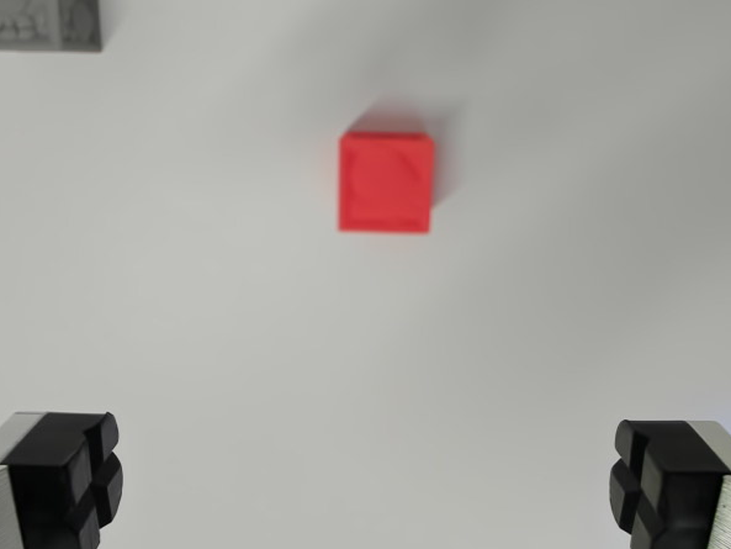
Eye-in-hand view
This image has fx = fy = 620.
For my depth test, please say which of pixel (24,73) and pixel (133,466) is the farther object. pixel (133,466)
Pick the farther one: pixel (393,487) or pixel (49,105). pixel (393,487)
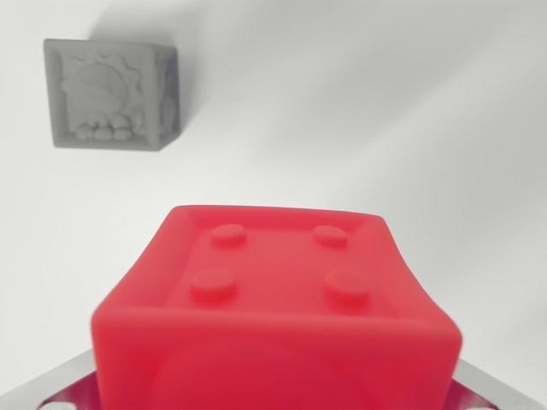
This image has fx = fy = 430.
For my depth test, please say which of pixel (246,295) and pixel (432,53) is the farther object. pixel (432,53)
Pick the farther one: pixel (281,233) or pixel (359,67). pixel (359,67)
